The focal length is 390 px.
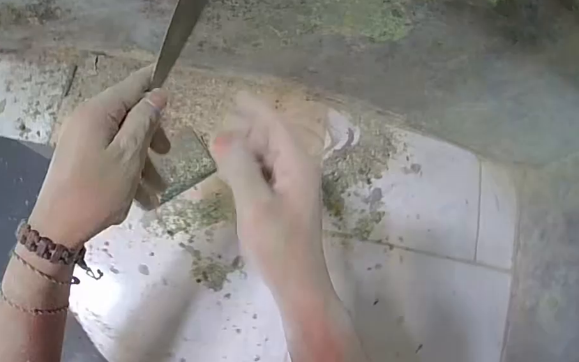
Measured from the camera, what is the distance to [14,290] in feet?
0.625

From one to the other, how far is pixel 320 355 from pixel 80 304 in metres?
0.371

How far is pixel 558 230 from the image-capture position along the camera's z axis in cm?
54.1

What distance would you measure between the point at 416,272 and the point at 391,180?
0.148 meters

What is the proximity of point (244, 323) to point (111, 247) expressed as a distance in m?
0.213

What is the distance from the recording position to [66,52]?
1.723ft

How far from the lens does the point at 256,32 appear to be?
46.0 centimetres

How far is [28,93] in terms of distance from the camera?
51.2cm

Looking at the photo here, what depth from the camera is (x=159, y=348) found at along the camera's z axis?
18.68 inches

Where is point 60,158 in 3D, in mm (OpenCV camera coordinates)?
(-136, -17, 209)

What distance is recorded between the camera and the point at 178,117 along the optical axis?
553 millimetres

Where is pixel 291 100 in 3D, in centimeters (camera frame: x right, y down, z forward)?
(0.6, -12.3, 59.4)

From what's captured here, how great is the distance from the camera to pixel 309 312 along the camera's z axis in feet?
0.819

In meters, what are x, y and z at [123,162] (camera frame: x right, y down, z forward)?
(-0.095, -0.012, 0.214)

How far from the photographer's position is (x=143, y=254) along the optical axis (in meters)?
0.499
